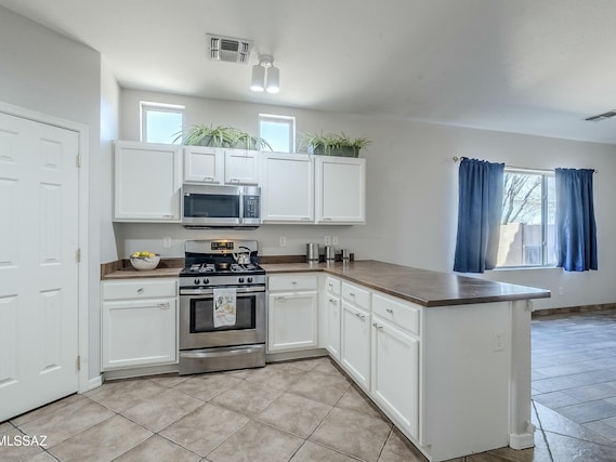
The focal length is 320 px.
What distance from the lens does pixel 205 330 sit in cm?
293

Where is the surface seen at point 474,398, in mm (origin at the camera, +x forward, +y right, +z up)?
(1896, 973, -982)

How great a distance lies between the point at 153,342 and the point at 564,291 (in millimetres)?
6042

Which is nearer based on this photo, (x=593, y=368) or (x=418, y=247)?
(x=593, y=368)

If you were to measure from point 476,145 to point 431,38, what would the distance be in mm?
2674

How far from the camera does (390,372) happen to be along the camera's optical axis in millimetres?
2105

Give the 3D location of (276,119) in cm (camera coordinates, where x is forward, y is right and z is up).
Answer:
(390, -39, 137)

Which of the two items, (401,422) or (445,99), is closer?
(401,422)

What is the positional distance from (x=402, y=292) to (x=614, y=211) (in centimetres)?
583

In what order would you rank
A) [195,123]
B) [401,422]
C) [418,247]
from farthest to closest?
[418,247] → [195,123] → [401,422]

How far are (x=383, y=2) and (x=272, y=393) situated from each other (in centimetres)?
297

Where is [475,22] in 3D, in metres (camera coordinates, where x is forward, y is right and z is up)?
(2.29, 1.18, 1.48)

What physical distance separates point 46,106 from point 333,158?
2.60 m

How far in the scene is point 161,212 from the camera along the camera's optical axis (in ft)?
10.2

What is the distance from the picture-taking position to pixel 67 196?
2.45m

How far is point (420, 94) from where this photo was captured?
11.5 feet

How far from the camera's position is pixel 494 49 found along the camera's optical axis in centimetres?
262

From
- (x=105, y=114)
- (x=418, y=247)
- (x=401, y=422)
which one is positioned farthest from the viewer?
(x=418, y=247)

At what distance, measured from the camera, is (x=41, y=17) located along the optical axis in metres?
2.21

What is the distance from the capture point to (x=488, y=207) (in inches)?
180

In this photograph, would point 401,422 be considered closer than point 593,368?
Yes

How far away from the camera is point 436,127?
14.7ft

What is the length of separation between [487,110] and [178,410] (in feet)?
14.9
